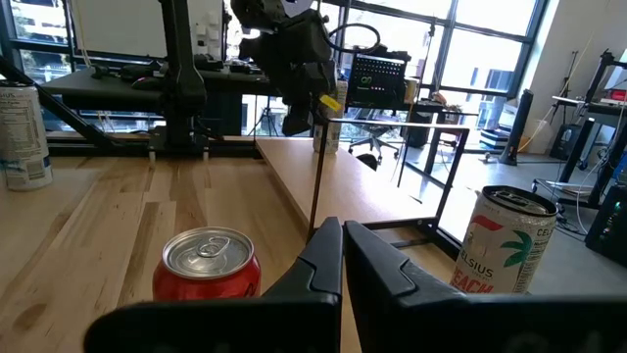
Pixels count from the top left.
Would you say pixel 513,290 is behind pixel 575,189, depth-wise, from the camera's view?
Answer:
no
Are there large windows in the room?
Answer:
Yes, along the back.
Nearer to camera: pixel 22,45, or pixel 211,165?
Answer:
pixel 211,165
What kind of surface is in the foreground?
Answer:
It is a light brown wooden tabletop with visible grain.
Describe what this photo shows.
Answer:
A black gripper reaches in from the bottom edge over a wooden table with several drink cans on it, and a thin dark metal frame stands beyond it. Another black robot arm hangs down near the middle of the view. Behind are desks, equipment and tall windows in a bright workspace.
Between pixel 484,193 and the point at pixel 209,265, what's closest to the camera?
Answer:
the point at pixel 209,265
